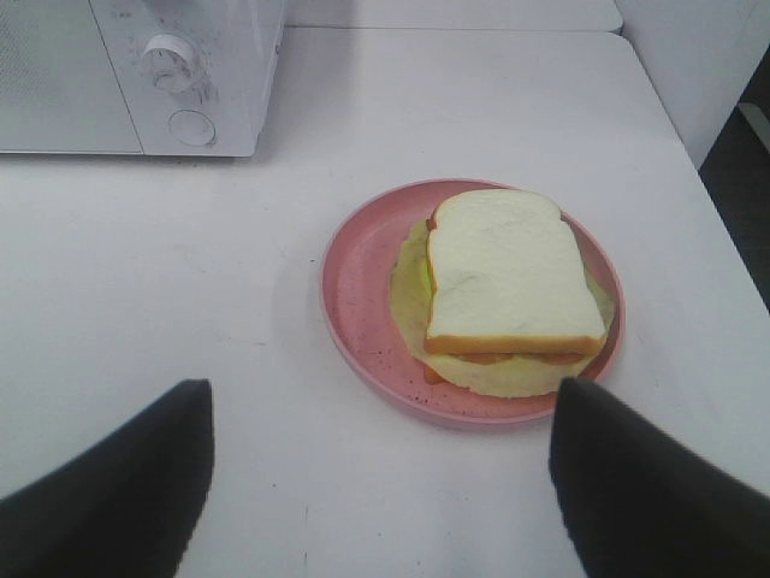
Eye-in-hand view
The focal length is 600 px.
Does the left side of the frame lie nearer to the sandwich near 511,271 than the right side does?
no
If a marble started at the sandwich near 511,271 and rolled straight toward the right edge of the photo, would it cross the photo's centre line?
no
